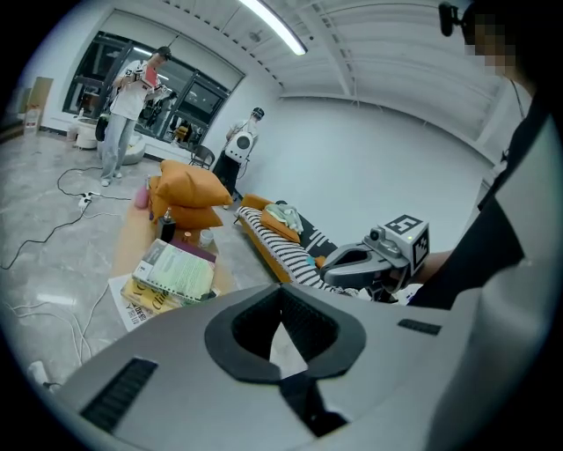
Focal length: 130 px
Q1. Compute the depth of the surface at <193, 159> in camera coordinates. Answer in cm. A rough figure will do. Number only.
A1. 234

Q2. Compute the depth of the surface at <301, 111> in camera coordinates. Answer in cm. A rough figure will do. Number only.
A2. 227

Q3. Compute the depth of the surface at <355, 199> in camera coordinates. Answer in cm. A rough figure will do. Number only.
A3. 150

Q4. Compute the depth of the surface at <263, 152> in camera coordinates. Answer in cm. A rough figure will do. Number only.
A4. 279

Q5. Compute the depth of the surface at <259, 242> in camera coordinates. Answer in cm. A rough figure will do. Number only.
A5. 143

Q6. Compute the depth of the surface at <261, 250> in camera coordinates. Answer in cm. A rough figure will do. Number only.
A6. 142

